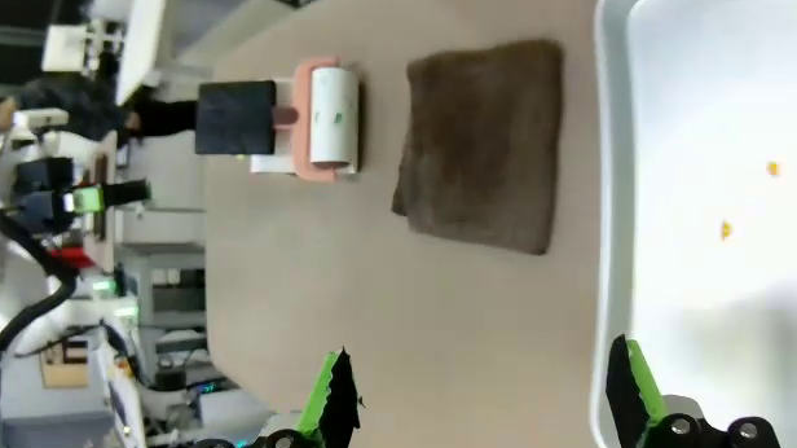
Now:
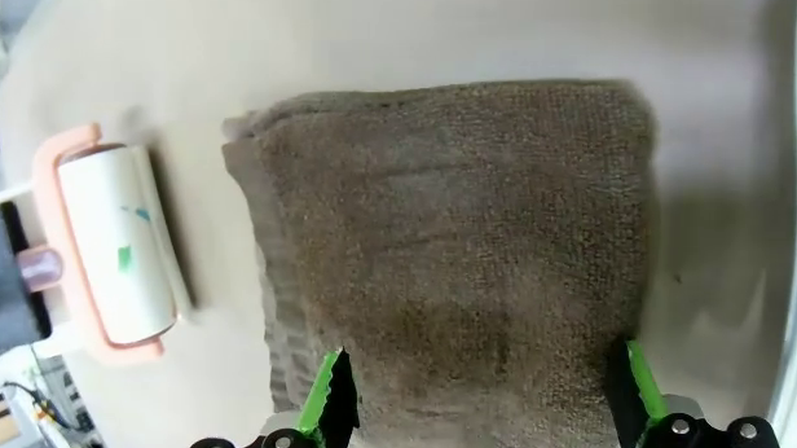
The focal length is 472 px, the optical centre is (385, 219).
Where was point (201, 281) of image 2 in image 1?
[368, 152]
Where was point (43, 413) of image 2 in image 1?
[125, 364]
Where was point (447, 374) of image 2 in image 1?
[482, 164]
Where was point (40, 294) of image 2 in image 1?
[275, 132]
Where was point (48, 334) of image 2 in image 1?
[272, 153]
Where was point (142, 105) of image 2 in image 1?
[360, 61]
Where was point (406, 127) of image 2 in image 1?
[482, 60]
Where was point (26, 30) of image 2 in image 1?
[199, 45]
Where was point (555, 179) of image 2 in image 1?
[528, 73]
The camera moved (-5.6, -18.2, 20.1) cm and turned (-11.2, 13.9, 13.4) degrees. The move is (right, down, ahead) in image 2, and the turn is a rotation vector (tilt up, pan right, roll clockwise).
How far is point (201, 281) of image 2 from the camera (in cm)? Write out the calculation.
In image 1: (368, 152)
Lens distortion: too large to triangulate
Depth ≈ 25.6 cm
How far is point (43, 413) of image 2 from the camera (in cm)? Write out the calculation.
In image 1: (125, 364)
Lens distortion: too large to triangulate
Depth ≈ 155.6 cm
